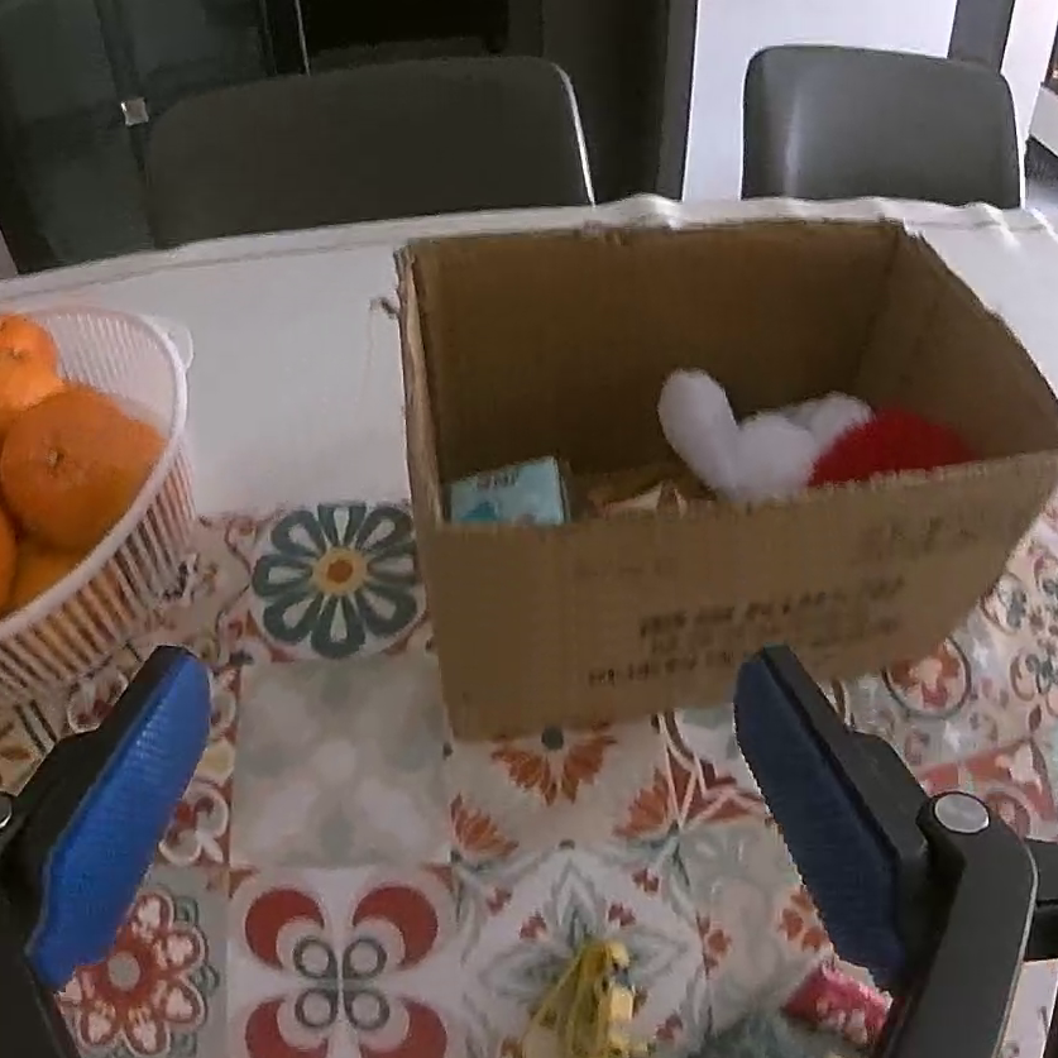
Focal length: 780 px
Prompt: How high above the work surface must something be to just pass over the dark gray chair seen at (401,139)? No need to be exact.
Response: ~4 inches

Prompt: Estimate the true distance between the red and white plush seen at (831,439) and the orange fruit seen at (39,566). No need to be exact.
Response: ~14 inches

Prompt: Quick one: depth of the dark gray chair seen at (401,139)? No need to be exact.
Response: ~23 inches

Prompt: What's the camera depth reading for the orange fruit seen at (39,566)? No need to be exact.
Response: ~12 inches

